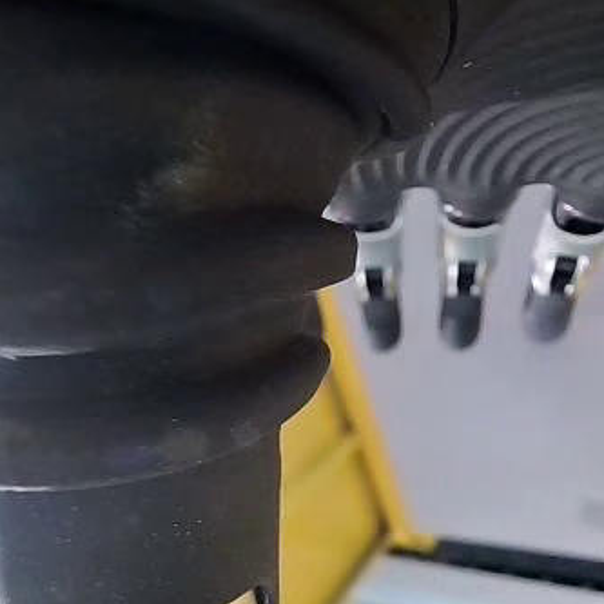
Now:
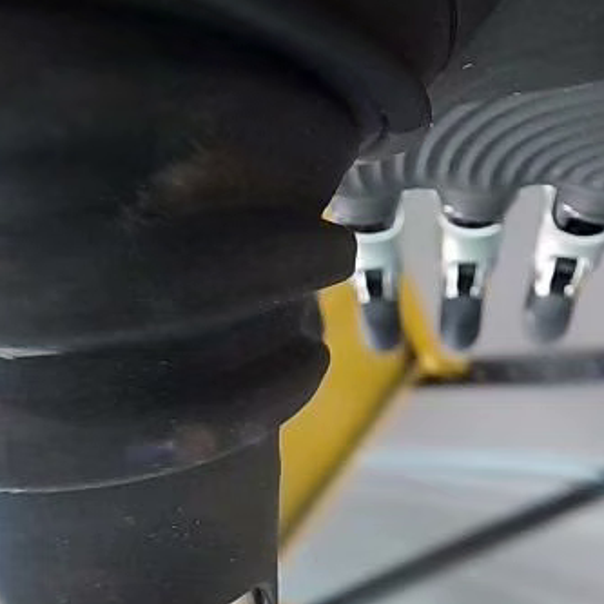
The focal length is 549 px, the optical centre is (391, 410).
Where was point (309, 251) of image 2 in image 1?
on the gripper
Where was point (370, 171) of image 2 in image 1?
on the gripper
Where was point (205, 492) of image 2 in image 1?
on the gripper
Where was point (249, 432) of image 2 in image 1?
on the gripper
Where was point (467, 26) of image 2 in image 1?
on the gripper
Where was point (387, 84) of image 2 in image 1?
on the gripper
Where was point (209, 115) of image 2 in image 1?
on the gripper
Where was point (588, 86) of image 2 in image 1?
on the gripper
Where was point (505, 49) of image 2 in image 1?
on the gripper
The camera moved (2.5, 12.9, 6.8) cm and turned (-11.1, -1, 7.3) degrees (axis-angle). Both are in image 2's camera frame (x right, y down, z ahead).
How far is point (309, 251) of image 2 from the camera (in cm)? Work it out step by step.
In image 1: it moves with the camera, so can't triangulate
Estimated depth ~ 6.3 cm
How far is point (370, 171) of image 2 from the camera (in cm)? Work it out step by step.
In image 1: it moves with the camera, so can't triangulate
Estimated depth ~ 10.1 cm
